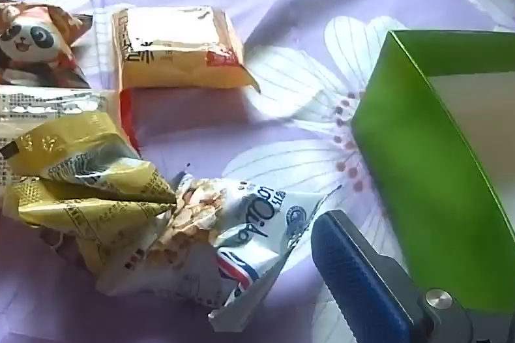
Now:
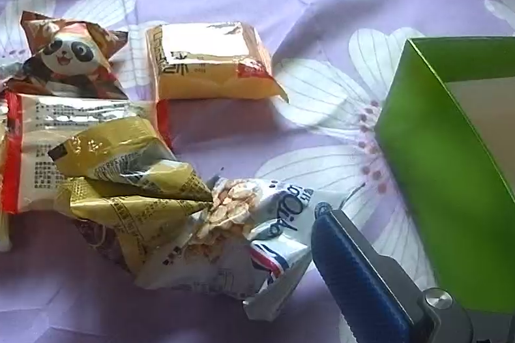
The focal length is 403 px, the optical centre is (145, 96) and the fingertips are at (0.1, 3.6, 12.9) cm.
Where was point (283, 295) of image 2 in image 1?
[252, 306]
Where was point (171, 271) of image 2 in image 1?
[133, 276]
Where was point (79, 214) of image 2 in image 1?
[30, 220]
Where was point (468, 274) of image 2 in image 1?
[446, 275]
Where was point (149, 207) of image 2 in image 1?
[107, 211]
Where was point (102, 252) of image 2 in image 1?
[60, 253]
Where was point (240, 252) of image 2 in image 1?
[206, 259]
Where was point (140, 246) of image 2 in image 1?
[100, 249]
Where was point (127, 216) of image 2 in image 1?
[83, 221]
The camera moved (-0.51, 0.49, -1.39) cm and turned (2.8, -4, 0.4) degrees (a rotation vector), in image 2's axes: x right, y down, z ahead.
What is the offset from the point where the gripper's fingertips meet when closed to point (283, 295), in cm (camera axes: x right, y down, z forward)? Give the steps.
Same point in image 1: (252, 306)
Lens distortion: significant, but it mostly cancels in the depth
With the camera's turn undone = (252, 306) rotated by (-2.8, 4, -0.4) degrees = (288, 336)
Parallax in y = 336 - 295 = 41 px
Pixels from centre = 336 - 96 = 240 px
Depth = (focal length * move down - pixels from centre * move ahead) / parallax = (403 * 0.49 - 240 * (-1.39)) / 41 = (197.47 - (-333.6)) / 41 = 531.07 / 41 = 13.0 cm
Right of the camera ≈ 5.1 cm
Down from the camera ≈ 7.4 cm
From the fingertips = (right, down, depth) - fingertips = (5.1, 7.4, 13.0) - (0.1, 3.6, 12.9) = (5.0, 3.8, 0.1) cm
Between the fingers? no
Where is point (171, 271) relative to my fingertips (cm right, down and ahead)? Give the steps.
Same point in image 1: (133, 276)
Lens distortion: significant, but it mostly cancels in the depth
With the camera's turn undone = (133, 276) rotated by (-2.8, 4, -0.4) degrees = (163, 300)
Parallax in y = 300 - 271 = 29 px
Pixels from centre = 300 - 96 = 204 px
Depth = (focal length * move down - pixels from centre * move ahead) / parallax = (403 * 0.49 - 204 * (-1.39)) / 29 = (197.47 - (-283.56)) / 29 = 481.03 / 29 = 16.6 cm
Right of the camera ≈ 1.1 cm
Down from the camera ≈ 7.7 cm
From the fingertips = (right, down, depth) - fingertips = (1.1, 7.7, 16.6) - (0.1, 3.6, 12.9) = (1.0, 4.1, 3.7) cm
Between the fingers? no
